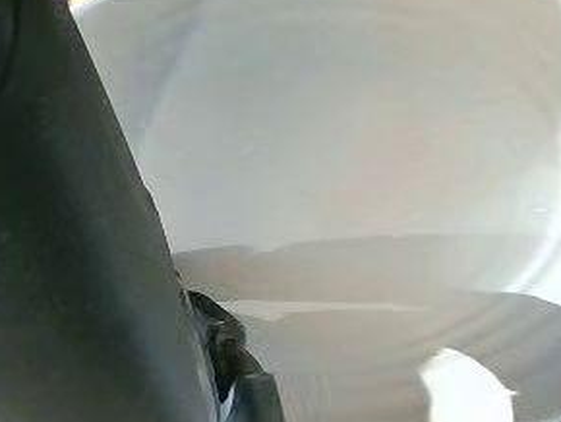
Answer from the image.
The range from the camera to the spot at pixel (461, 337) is 0.19m.
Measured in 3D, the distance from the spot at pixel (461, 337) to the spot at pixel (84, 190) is 0.16m.
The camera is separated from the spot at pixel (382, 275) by 0.18m.
